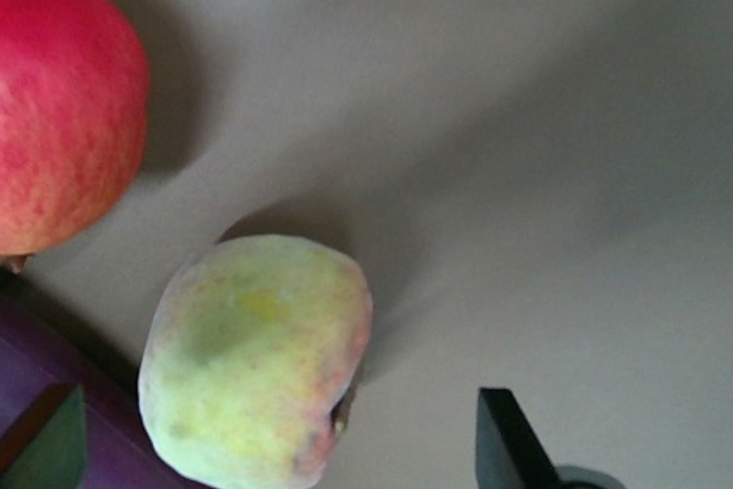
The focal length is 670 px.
Q: the yellowish fruit at <257, 365> how wide
Measure in centimetres.
A: 6.0
